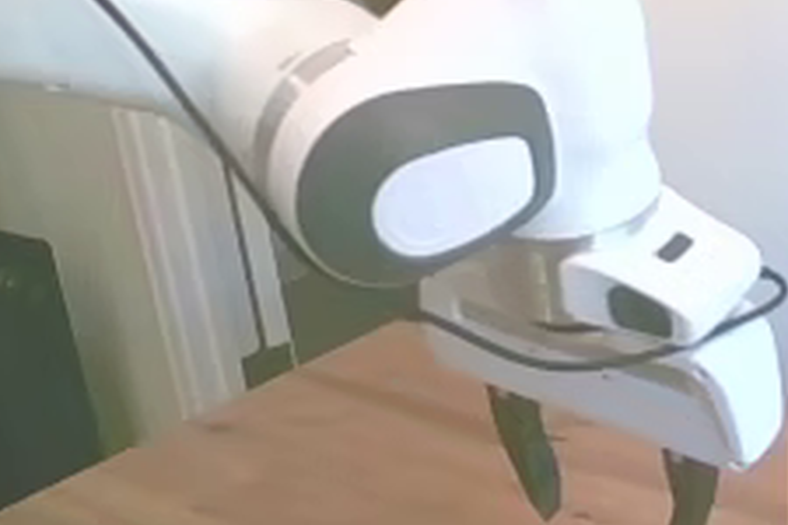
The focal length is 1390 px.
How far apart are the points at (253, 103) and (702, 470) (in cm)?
28.6
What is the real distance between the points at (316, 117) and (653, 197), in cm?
16.8
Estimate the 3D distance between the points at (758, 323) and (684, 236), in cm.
5.3
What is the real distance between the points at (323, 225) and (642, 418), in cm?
20.5
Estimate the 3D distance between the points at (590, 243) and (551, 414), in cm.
17.1
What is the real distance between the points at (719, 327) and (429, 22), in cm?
19.1
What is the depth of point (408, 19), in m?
0.560
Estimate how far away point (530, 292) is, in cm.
63.0
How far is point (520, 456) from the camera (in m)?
0.753
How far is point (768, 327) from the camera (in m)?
0.640
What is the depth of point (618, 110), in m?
0.593
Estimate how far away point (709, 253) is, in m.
0.626
